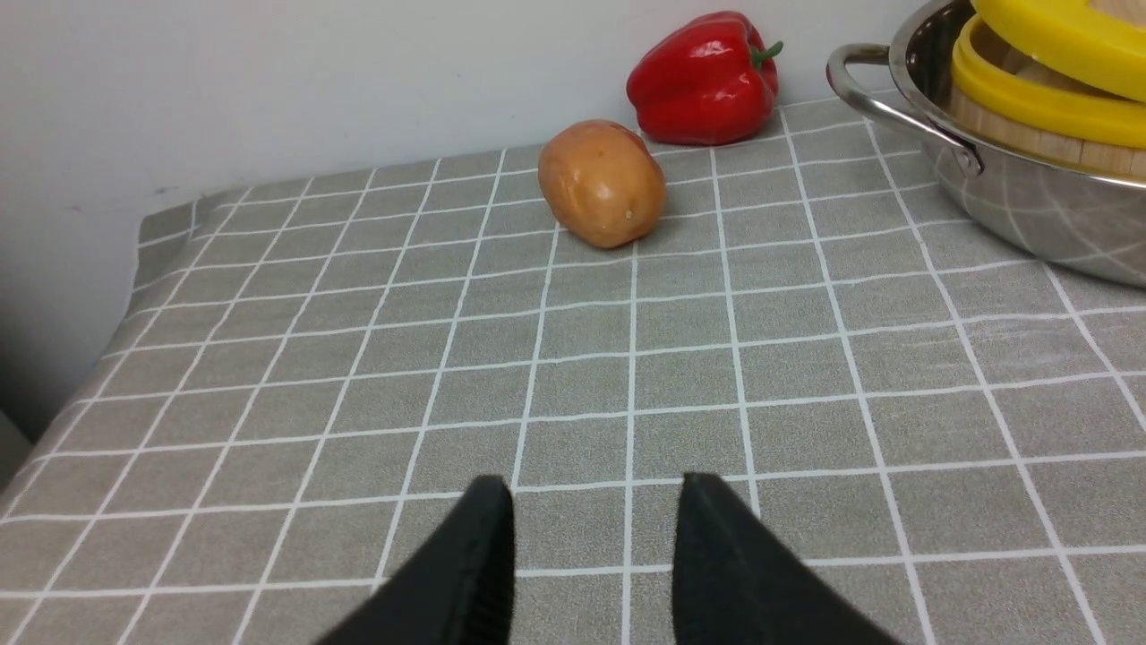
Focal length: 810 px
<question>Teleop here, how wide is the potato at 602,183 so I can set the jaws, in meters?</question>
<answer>0.061</answer>
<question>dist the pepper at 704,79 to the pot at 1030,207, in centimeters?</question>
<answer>20.3</answer>
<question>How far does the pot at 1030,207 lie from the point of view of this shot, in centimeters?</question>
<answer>33.3</answer>
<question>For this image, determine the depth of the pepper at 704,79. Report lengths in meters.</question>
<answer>0.472</answer>
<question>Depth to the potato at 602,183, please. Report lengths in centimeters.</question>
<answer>40.5</answer>
